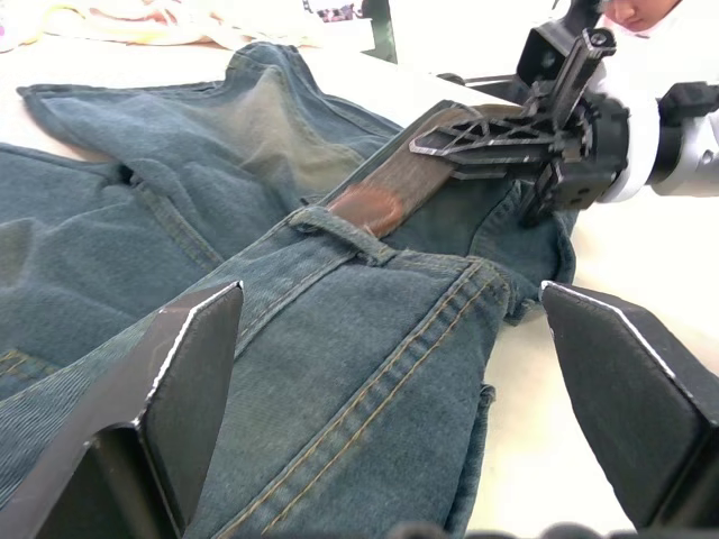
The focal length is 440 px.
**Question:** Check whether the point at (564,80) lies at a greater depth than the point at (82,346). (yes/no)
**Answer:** yes

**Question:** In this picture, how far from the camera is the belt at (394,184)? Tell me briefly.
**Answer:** The scene depth at the belt at (394,184) is 23.9cm.

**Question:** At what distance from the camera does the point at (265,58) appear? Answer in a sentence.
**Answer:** The estimated depth of the point at (265,58) from the camera is 41.0cm.

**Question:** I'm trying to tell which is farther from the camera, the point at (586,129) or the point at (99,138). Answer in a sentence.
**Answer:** For the point at (586,129) versus the point at (99,138), the deeper object is the point at (99,138).

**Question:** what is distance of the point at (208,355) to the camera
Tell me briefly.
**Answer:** The point at (208,355) is at a depth of 7.9cm.

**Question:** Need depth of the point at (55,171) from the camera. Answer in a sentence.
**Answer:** The image puts the point at (55,171) at a depth of 25.0cm.

